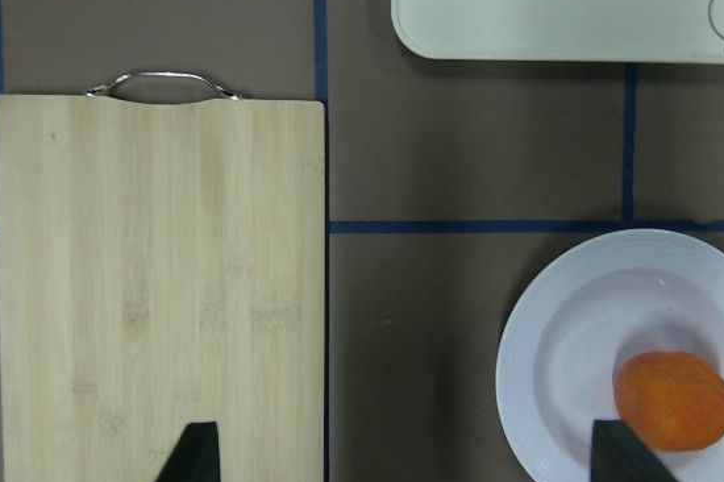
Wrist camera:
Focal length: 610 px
Question: Determine whether the white round plate seen at (633, 291) is within 20 centimeters of the end-effector fingertips.
Answer: no

Question: Tell me whether the orange seen at (672, 397) is left or right of the end effector.
Answer: right

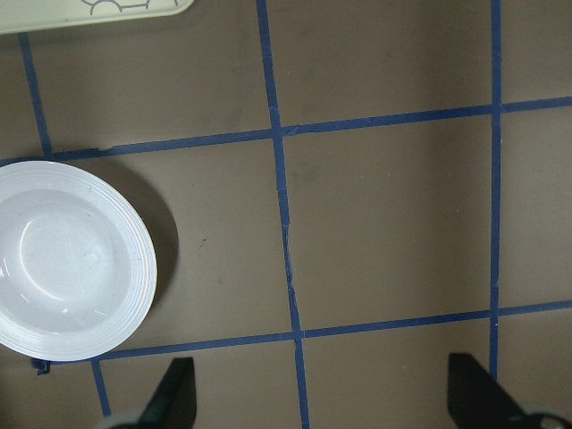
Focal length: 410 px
Question: Determine whether the white round plate seen at (78, 265) is within 20 centimeters of the end-effector fingertips.
Answer: no

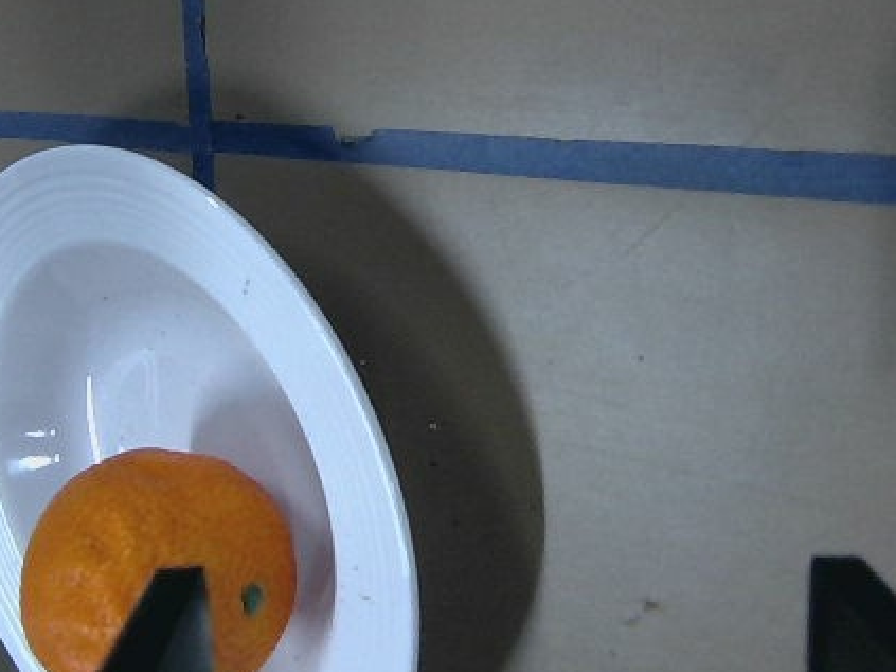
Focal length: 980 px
Question: Determine whether the orange seen at (151, 509) is within 26 centimeters of the end-effector fingertips.
Answer: yes

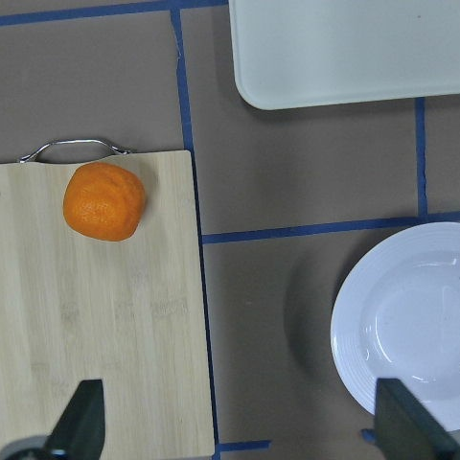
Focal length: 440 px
Question: Determine whether the orange seen at (103, 205) is within 40 centimeters of the end-effector fingertips.
Answer: yes

